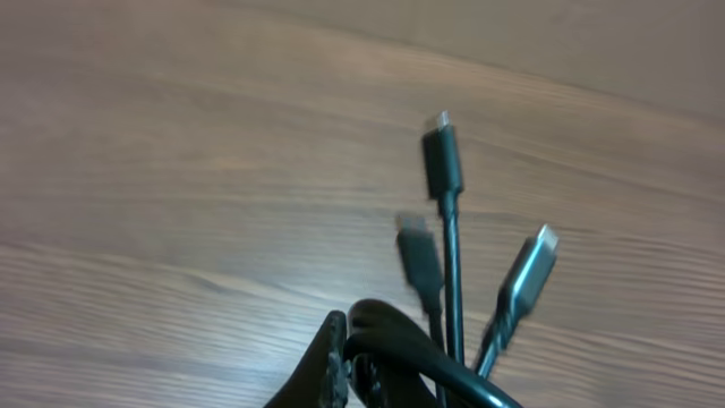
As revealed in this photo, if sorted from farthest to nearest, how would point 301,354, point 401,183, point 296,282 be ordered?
point 401,183 → point 296,282 → point 301,354

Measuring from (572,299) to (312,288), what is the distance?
0.274 m

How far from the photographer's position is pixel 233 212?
14.01 inches

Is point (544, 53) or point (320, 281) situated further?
point (544, 53)

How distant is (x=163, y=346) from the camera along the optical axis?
0.288 m

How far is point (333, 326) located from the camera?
0.083 metres

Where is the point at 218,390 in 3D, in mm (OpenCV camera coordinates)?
(-112, 143, 282)

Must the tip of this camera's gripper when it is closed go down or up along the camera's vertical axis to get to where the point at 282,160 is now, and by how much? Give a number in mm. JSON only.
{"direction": "up", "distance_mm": 81}

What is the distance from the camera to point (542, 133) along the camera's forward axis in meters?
0.503

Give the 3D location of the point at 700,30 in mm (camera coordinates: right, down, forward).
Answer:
(439, -228, 476)

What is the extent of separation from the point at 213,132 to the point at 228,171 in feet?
0.177

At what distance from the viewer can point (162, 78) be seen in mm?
415

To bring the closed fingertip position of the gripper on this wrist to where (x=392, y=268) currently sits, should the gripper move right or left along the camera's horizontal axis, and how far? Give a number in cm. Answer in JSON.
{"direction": "right", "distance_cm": 2.9}

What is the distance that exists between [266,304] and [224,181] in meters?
0.132

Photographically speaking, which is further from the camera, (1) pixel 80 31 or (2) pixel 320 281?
(1) pixel 80 31

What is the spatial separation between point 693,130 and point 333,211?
1.996 ft

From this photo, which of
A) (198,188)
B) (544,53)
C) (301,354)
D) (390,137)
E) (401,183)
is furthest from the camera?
(544,53)

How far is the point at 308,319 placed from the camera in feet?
1.055

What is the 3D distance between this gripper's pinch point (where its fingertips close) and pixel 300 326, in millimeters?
239

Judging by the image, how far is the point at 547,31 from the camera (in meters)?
0.495

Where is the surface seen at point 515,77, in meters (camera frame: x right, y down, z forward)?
(0.229, -0.191, 0.551)

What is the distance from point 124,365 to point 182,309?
0.055 metres

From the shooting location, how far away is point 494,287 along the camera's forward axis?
37.4cm

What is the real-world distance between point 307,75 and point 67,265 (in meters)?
0.321

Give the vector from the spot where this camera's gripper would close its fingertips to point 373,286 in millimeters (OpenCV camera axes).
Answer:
(10, 43, 253)

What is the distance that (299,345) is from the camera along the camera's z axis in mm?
310

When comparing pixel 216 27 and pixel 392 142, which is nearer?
pixel 392 142
